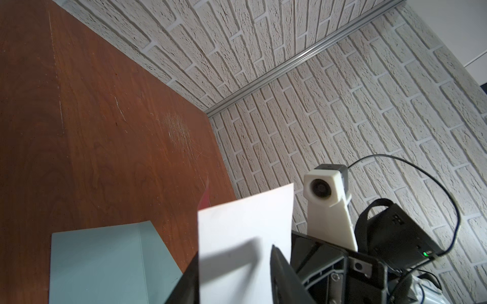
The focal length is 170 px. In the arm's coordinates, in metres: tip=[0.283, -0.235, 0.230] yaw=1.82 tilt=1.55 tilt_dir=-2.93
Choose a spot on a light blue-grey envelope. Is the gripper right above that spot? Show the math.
Light blue-grey envelope: at (100, 263)
Going straight down, the gripper lands at: (237, 257)
Offset right in the image ≈ 0.019 m (measured parallel to the ground, though from here the point appears left of the landing spot)
Offset up in the image ≈ 0.078 m (measured parallel to the ground, though from here the point appears below the landing spot)
Image right, in the arm's axes = (cos(yaw), sin(yaw)) = (cos(1.82), sin(1.82)) = (-0.247, 0.969)
Image up, in the arm's axes = (-sin(yaw), cos(yaw)) = (-0.969, -0.247)
Move = offset right × image right + offset up × image up = 0.019 × (-0.247, 0.969) + 0.078 × (-0.969, -0.247) = (-0.080, -0.001) m
Target = tip + move = (0.283, -0.235) + (-0.080, -0.001) = (0.203, -0.236) m
Distance to move = √((-0.080)² + (-0.001)²) = 0.080 m
Lined up (within 0.02 m)? 0.080 ≥ 0.02, so no
